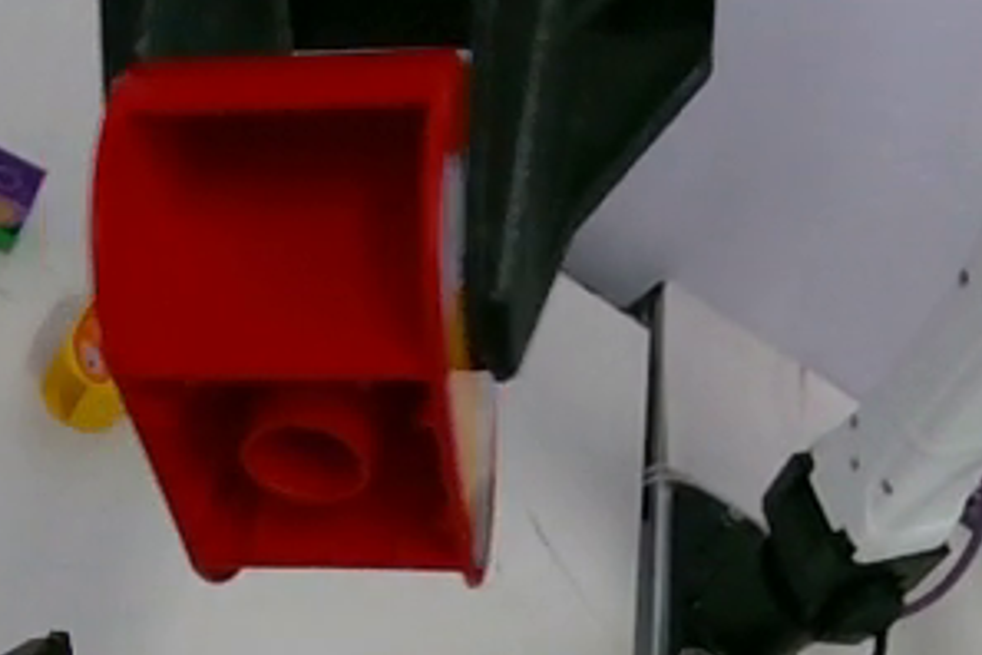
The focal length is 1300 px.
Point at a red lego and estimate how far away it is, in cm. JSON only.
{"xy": [305, 322], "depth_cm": 11.4}
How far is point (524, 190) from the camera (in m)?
0.12
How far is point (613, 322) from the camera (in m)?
0.87
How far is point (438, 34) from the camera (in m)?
0.19
